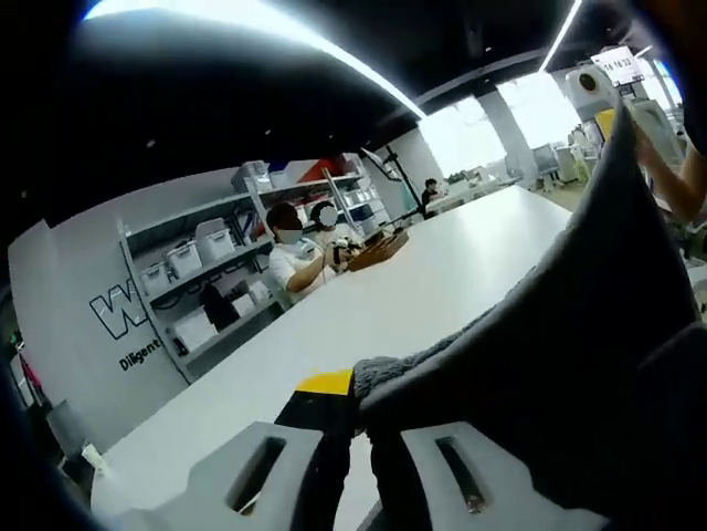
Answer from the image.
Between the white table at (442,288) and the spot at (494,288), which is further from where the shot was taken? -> The white table at (442,288).
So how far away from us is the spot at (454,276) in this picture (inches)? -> 21.3 in.
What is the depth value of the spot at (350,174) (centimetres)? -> 464.1 cm.
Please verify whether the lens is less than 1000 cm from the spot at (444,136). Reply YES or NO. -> YES.
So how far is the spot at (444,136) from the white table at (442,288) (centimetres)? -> 591.4 cm.
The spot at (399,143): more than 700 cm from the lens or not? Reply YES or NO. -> NO.
